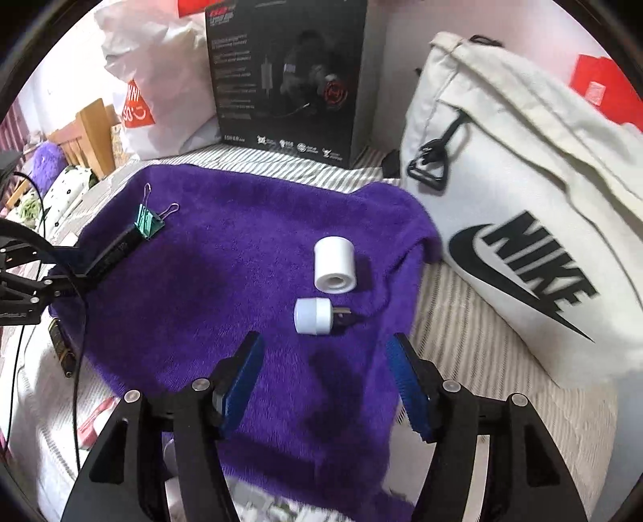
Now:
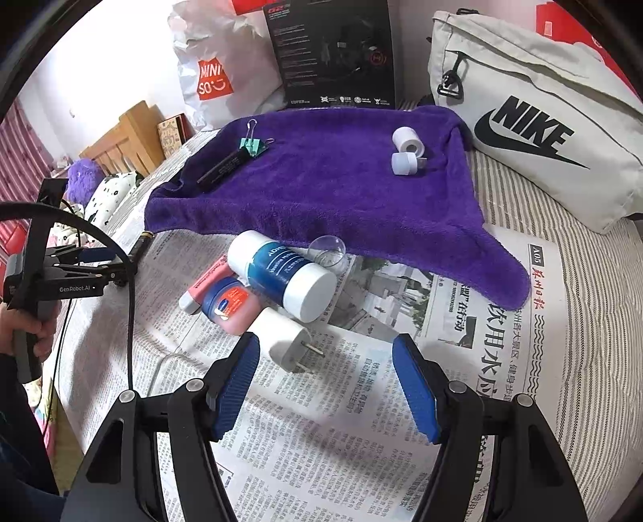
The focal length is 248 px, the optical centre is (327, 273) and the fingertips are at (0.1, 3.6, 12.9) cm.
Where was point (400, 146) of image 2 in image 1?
[317, 276]
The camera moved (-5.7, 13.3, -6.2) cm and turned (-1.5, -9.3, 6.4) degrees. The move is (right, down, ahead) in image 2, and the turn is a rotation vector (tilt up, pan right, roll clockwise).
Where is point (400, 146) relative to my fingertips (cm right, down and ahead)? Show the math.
In image 1: (317, 276)
Lens distortion: too large to triangulate
Depth ≈ 22.9 cm
Right of the camera ≈ 7.7 cm
Down from the camera ≈ -13.4 cm
From the fingertips = (right, down, depth) - fingertips = (7.7, -13.4, 22.9) - (0.1, 3.6, 12.9) = (7.6, -17.0, 10.0) cm
Between the fingers? no
